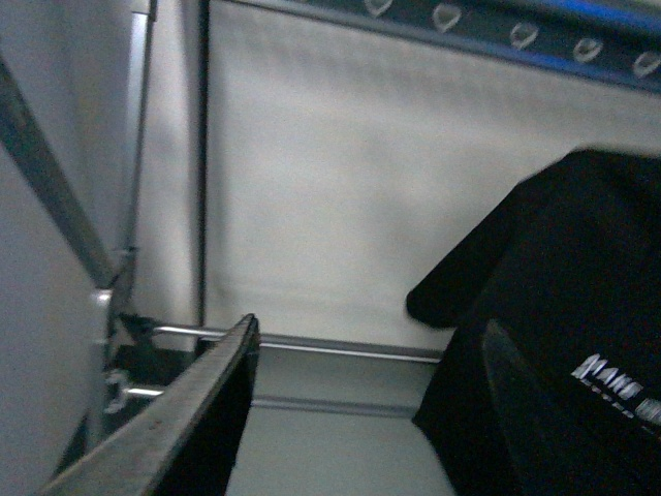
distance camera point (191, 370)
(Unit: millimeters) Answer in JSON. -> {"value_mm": 75}
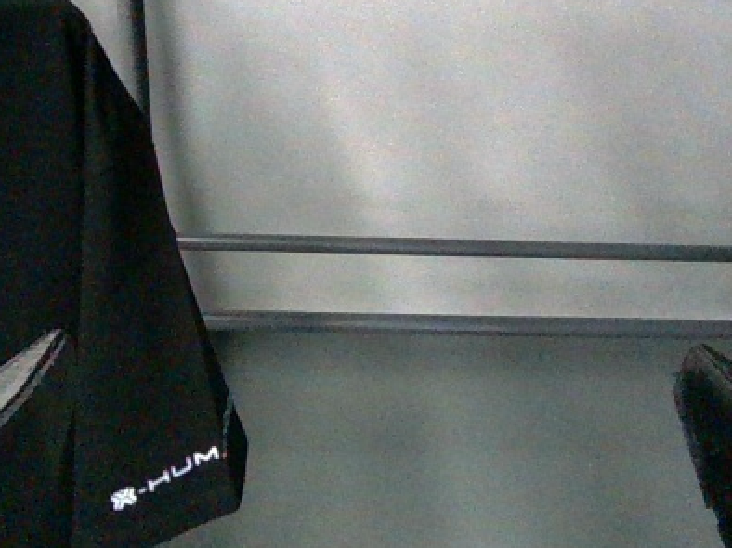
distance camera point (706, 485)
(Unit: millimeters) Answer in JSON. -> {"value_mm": 99}
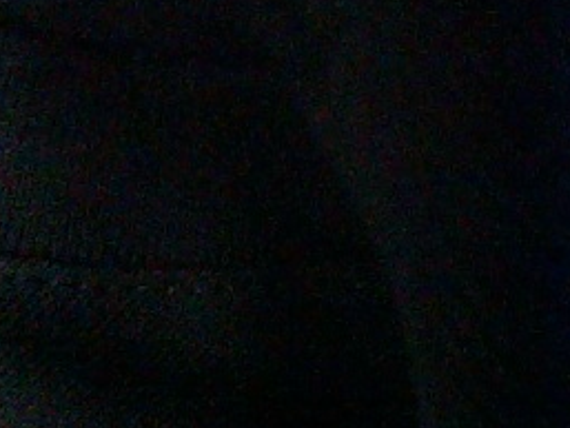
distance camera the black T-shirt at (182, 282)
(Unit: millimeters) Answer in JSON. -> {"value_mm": 90}
